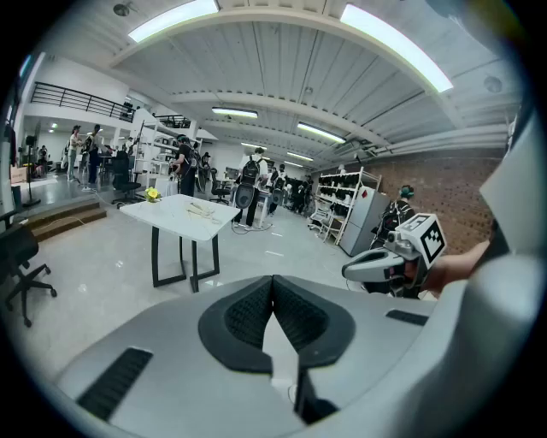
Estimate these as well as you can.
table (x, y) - (175, 213)
